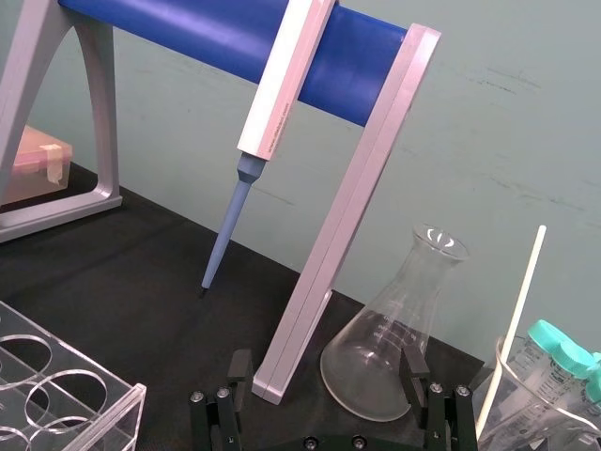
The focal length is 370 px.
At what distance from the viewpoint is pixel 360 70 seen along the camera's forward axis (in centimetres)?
24.4

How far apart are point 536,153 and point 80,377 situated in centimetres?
62.9

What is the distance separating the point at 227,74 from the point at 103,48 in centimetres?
36.2

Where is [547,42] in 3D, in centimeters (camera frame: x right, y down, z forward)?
(34.0, -26.5, 51.4)

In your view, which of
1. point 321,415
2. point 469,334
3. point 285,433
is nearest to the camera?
point 285,433

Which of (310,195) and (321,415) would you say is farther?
(310,195)

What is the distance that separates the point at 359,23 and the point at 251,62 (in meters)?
0.077

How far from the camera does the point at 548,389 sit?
0.259 m

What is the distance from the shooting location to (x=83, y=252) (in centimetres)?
35.5

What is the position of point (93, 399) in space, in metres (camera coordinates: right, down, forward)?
(-0.135, 0.108, 0.234)

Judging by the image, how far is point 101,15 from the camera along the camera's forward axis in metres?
0.275

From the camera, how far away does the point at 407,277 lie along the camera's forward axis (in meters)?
0.262

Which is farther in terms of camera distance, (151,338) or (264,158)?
(151,338)

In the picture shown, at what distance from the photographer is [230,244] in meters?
0.455

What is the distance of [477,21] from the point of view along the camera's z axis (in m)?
0.529

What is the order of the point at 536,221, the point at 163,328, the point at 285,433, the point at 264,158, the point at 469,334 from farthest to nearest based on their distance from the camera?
the point at 469,334
the point at 536,221
the point at 163,328
the point at 285,433
the point at 264,158

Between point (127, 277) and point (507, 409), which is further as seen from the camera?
point (127, 277)

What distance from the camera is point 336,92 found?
248mm

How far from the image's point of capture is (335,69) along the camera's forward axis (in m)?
0.247

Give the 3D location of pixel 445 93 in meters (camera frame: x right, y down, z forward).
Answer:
(0.219, -0.214, 0.570)

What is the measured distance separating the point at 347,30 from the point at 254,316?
0.255m

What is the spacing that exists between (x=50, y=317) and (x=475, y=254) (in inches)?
23.50

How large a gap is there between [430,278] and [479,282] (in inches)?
17.54
